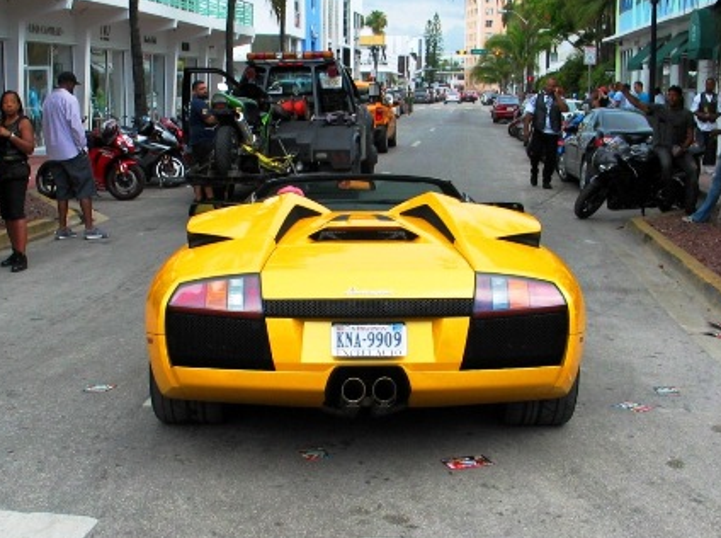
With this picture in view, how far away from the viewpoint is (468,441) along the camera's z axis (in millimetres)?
5329

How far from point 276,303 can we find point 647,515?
1.78m

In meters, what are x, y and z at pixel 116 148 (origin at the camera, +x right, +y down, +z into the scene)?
(-3.99, -1.96, 17.58)

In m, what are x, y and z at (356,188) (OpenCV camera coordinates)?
(-0.03, -0.50, 6.73)

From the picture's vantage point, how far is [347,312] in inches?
184

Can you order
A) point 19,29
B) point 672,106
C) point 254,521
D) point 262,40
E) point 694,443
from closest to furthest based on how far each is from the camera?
point 254,521 → point 694,443 → point 672,106 → point 19,29 → point 262,40

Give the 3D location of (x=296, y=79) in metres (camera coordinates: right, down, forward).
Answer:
(-1.08, -3.20, 18.35)

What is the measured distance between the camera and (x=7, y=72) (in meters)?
27.5

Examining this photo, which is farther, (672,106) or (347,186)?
(672,106)

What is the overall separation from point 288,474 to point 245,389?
18.2 inches

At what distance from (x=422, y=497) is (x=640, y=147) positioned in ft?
35.5

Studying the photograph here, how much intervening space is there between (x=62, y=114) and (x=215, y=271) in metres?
7.53

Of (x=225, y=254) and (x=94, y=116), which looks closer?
(x=225, y=254)

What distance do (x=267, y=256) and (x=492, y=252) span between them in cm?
106

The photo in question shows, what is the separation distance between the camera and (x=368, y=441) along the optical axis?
5333 mm

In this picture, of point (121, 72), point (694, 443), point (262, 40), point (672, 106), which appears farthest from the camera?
point (262, 40)

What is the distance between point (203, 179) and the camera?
14.1 meters

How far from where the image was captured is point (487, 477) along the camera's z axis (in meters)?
4.86

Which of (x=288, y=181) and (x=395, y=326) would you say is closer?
(x=395, y=326)

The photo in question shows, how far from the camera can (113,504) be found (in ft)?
14.7

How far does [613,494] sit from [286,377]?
4.91ft

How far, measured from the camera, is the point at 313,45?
7425 cm

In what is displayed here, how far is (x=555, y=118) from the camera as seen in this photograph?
19.2 m
